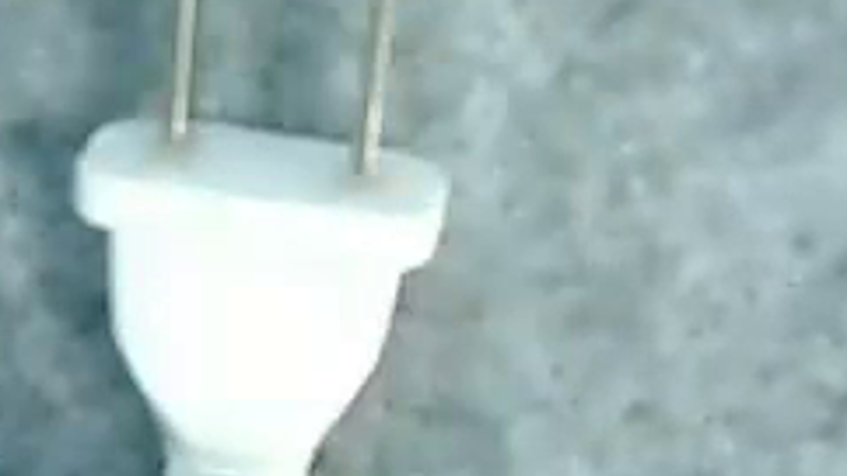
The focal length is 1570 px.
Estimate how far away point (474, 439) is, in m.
0.119
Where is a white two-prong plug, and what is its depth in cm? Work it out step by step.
Pixel: (253, 292)
Edge pixels: (76, 194), (387, 331)
Size in the image = √((387 - 76)² + (331 - 194)²) = 340 px
Actual size ≈ 2.3 cm
Depth = focal length · actual size / size in the image = 1570 · 2.3 / 340 = 10.6 cm
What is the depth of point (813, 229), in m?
0.111
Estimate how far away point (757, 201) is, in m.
0.110
